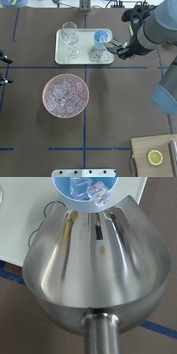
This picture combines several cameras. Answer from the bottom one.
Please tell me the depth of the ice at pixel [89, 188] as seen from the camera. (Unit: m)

0.38 m

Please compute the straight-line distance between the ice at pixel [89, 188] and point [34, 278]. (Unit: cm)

22 cm

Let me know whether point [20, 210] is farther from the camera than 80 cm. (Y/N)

N

